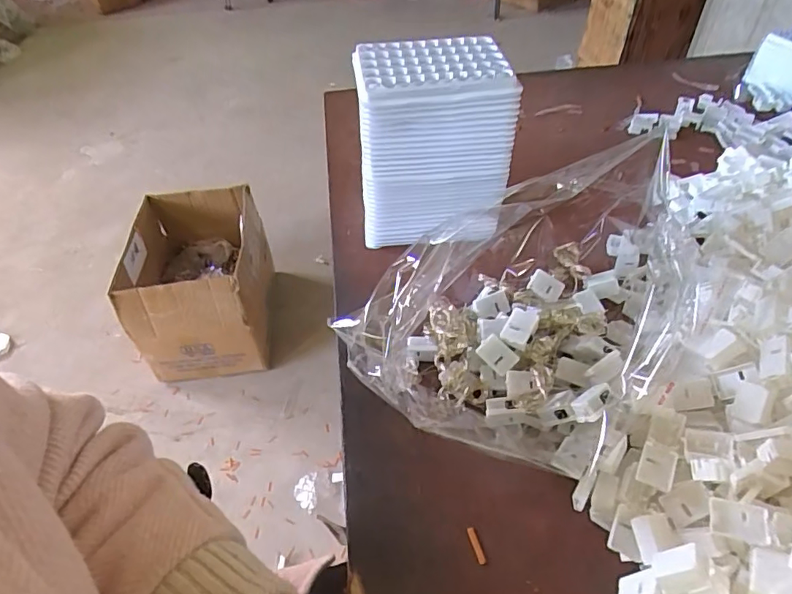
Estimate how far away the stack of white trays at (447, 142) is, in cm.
47.5
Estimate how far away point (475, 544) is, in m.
0.320
